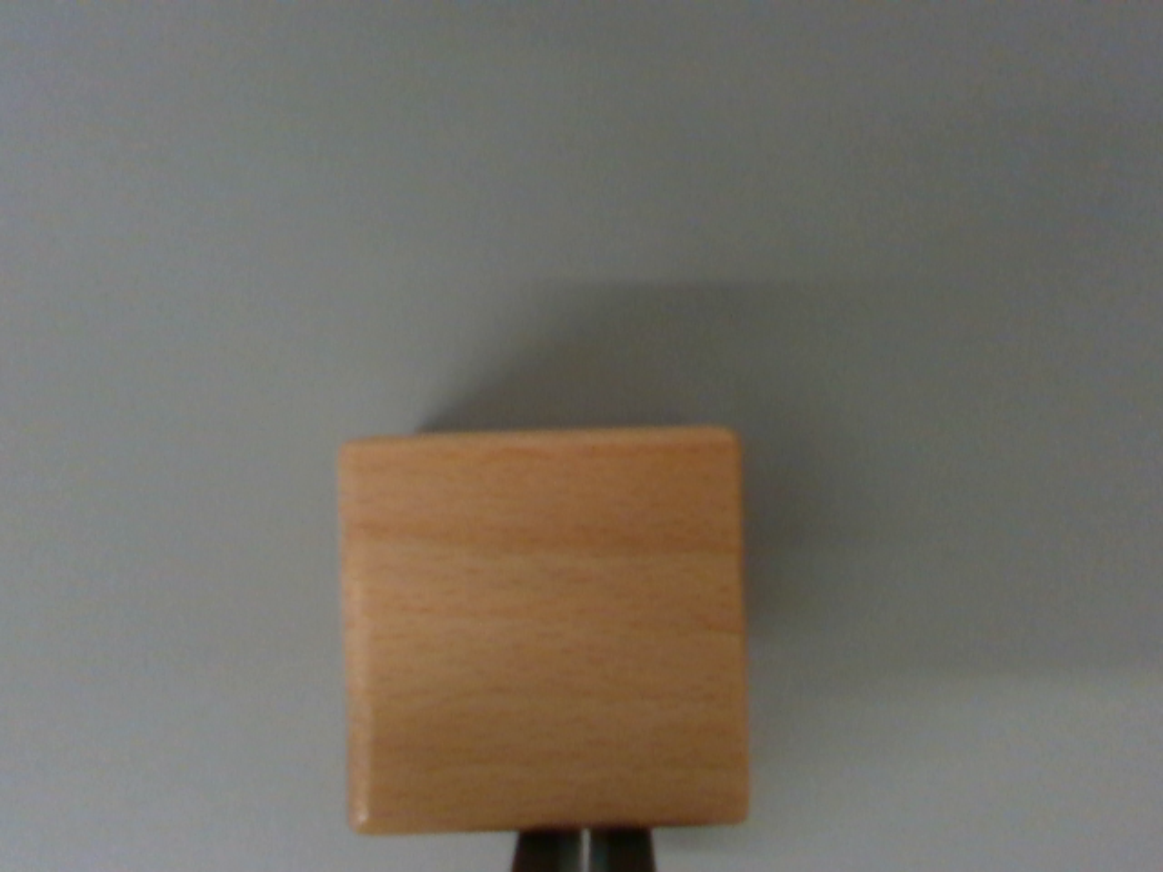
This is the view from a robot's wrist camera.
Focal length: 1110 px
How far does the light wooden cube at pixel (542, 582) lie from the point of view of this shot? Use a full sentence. Judging by eye, the light wooden cube at pixel (542, 582) is 11.8 cm from the camera.
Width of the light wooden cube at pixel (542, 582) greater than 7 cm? No
